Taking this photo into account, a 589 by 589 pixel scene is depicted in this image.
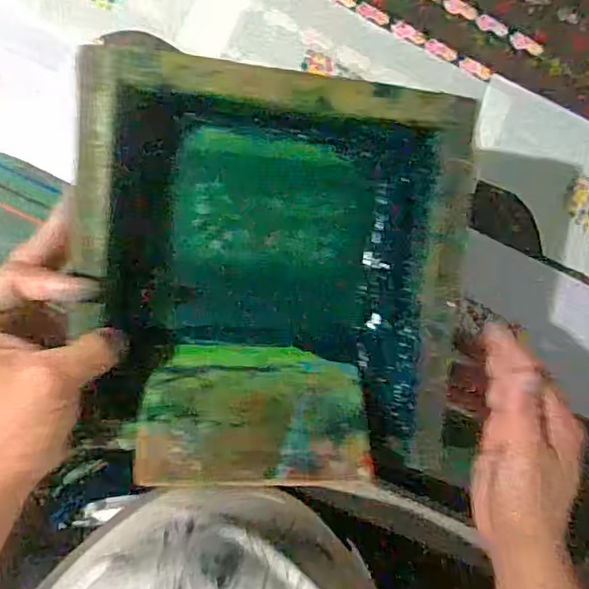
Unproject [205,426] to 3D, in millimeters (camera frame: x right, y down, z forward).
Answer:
(-56, 83, 366)

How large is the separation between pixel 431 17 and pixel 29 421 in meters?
0.521

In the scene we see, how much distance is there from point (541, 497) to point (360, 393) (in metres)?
0.136

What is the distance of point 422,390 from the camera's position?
0.401 meters

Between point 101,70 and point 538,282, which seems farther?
point 538,282

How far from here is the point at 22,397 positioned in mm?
331

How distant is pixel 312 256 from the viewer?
16.62 inches

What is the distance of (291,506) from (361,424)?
0.426 ft

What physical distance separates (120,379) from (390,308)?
190mm

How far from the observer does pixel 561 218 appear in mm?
585

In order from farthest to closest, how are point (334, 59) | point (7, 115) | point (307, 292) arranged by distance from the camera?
point (334, 59), point (7, 115), point (307, 292)

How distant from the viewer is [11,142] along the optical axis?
50.9 centimetres

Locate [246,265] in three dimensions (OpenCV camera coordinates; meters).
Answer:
(-0.035, -0.021, 0.416)

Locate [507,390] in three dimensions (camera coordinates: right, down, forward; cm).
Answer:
(14.9, 6.7, 40.7)

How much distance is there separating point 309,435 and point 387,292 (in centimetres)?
11.6

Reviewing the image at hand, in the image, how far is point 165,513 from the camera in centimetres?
44.2

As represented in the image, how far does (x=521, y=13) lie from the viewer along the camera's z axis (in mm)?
603

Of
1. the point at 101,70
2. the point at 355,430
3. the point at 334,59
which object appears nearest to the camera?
the point at 101,70

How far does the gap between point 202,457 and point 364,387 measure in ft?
0.413

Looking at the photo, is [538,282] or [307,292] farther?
[538,282]

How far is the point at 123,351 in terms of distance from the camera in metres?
0.370

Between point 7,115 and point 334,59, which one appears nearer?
point 7,115

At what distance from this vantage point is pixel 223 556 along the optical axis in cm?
38.5
